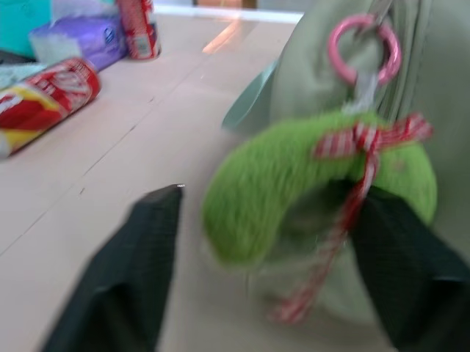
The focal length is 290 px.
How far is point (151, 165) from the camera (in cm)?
27.7
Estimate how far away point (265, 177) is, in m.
0.083
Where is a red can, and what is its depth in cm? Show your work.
Pixel: (139, 25)
Endpoints: (125, 31), (155, 25)
Size in pixels = sqrt((155 - 125)^2 + (31 - 25)^2) = 31 px
Real size: about 4.7 cm
Distance from the camera = focal length * real size / size in pixels = 290 * 4.7 / 31 = 44.0 cm
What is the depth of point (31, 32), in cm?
40.9
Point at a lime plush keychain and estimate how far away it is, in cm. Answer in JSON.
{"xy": [299, 155], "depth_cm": 8.2}
